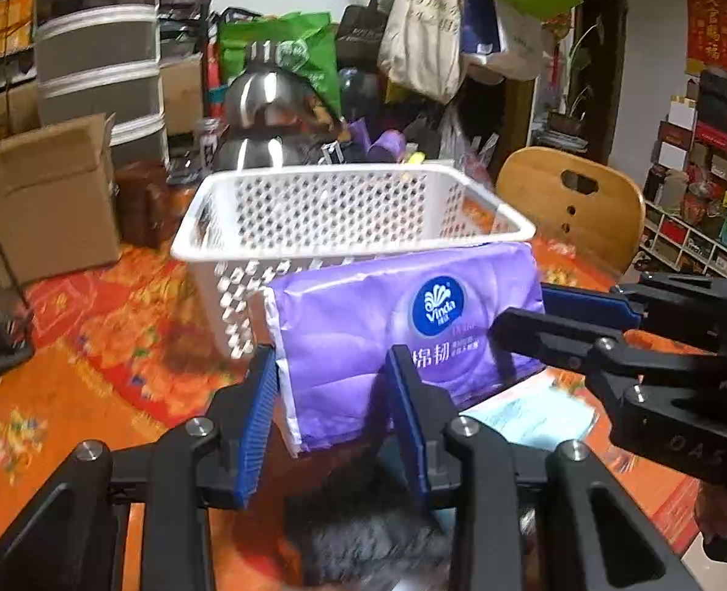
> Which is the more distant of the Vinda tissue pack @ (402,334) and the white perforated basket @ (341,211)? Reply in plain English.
Checking the Vinda tissue pack @ (402,334) against the white perforated basket @ (341,211), the farther from the camera turns out to be the white perforated basket.
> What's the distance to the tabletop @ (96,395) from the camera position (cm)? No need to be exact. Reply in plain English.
Looking through the camera, the tabletop @ (96,395) is about 27 cm away.
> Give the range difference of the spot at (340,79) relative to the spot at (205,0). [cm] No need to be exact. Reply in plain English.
Taking the spot at (205,0) as the reference, the spot at (340,79) is farther away by 37 cm.
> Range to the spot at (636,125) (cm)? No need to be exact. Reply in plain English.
From the lens, the spot at (636,125) is about 228 cm away.
